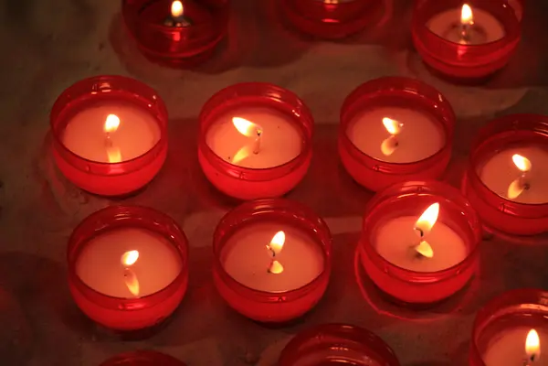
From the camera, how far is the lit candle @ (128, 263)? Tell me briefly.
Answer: 26.1 in, roughly.
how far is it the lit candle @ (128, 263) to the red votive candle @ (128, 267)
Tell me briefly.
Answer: Around 0.1 in.
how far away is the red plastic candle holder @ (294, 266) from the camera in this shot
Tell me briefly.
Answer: Approximately 26.3 in.
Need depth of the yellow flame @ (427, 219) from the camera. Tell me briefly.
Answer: Around 26.6 in.
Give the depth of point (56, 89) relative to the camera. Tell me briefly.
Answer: Its depth is about 29.0 in.
